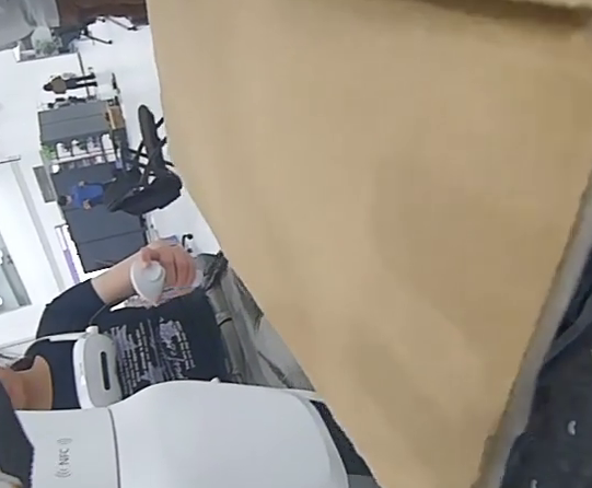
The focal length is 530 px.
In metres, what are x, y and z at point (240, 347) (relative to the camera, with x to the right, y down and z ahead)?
(-0.125, 0.219, 1.078)

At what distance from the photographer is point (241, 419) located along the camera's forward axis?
0.443 metres

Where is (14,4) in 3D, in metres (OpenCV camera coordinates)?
(-1.484, -1.247, 2.863)

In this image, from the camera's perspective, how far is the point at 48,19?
9.609ft

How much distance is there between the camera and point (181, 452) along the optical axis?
0.400 meters

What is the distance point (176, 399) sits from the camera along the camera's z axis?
45.7cm

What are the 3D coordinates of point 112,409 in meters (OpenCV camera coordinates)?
(-0.172, 0.151, 0.454)

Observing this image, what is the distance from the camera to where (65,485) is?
357 millimetres

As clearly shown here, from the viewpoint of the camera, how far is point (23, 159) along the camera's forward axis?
18.569 ft

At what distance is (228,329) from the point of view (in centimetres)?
110.4

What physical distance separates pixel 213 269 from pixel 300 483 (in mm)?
811

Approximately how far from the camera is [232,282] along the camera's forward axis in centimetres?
111.3

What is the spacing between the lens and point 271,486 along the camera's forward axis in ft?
1.313
